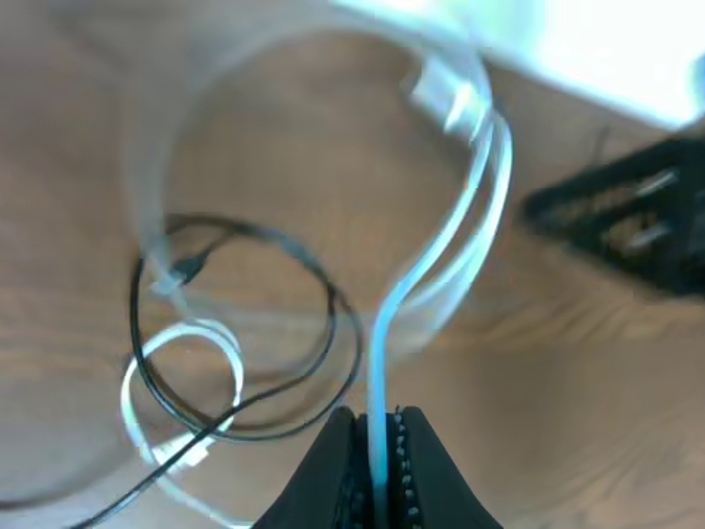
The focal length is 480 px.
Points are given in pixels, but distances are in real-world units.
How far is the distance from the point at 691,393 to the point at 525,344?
0.349 metres

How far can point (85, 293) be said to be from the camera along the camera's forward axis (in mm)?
315

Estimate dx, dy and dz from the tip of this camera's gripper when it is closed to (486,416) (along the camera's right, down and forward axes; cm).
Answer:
(12.7, 11.5, 36.4)

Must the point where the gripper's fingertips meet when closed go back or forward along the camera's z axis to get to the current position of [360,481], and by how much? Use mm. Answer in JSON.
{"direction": "back", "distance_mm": 20}

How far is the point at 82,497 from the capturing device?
11.56 inches

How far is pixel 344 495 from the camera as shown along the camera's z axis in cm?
6.7

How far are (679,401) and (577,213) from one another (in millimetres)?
590

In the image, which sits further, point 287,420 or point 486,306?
point 486,306

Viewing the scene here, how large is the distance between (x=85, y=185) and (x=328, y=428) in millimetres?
310

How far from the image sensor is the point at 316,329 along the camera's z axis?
1.275ft

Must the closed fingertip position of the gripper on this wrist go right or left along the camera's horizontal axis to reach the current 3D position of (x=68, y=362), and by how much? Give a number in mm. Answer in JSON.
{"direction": "left", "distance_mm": 180}

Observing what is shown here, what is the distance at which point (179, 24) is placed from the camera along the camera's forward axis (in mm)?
380

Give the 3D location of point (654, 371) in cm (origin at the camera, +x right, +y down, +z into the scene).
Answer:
(40.7, 14.4, 61.8)

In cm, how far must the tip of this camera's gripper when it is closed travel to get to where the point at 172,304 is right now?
27.6

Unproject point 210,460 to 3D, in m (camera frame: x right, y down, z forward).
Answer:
(-0.097, 0.135, 0.332)

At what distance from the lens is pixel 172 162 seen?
1.172ft

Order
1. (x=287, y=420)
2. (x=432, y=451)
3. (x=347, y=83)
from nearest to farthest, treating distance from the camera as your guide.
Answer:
(x=432, y=451), (x=287, y=420), (x=347, y=83)

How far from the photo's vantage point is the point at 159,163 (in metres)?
0.353

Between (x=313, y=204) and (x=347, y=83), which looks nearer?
(x=313, y=204)

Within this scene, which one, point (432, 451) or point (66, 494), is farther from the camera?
point (66, 494)

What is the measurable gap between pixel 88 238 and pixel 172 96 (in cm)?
12.5

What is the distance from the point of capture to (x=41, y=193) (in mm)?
313

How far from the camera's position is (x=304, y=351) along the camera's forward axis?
0.381 m

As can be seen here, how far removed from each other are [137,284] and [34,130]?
0.118m

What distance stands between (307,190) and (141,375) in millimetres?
191

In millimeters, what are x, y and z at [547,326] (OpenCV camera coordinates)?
(220, 70, 528)

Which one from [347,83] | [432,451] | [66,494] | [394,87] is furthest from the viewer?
[394,87]
